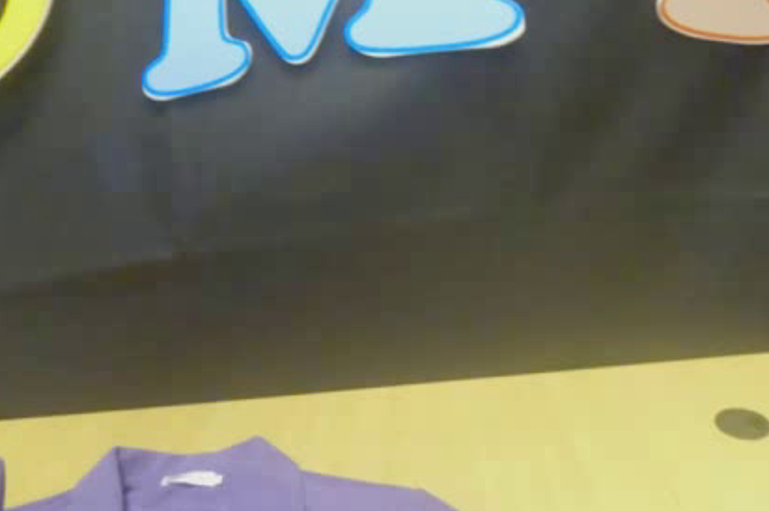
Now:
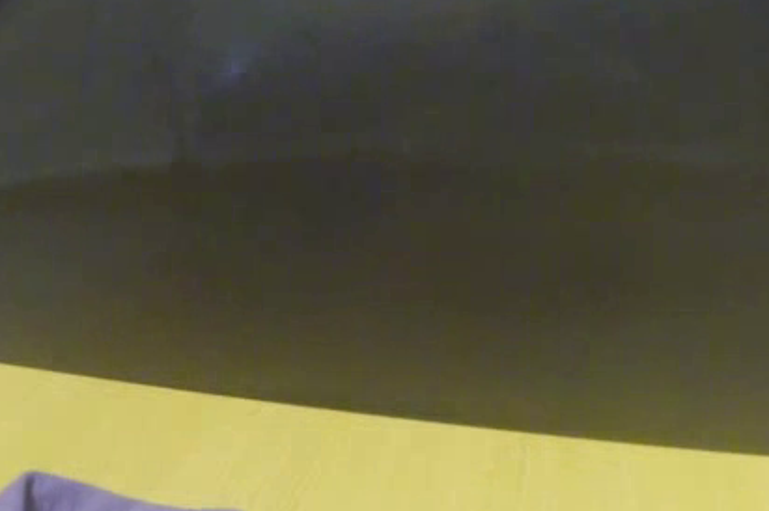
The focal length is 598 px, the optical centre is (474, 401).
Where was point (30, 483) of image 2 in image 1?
[118, 454]
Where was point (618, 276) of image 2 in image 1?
[435, 285]
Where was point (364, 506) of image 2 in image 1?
[324, 432]
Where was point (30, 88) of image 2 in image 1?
[56, 211]
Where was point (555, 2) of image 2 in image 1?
[376, 147]
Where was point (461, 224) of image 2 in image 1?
[347, 271]
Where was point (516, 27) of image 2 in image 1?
[358, 163]
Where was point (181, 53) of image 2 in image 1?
[171, 189]
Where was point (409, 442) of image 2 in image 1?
[340, 401]
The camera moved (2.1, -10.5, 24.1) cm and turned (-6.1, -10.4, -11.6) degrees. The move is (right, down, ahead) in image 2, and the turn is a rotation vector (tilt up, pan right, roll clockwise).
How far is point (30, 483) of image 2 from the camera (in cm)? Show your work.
Match in image 1: (118, 454)
Lens distortion: too large to triangulate
Depth by eye ≈ 26.7 cm
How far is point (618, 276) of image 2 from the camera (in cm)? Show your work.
Match in image 1: (435, 285)
Lens distortion: too large to triangulate
Depth by eye ≈ 28.6 cm
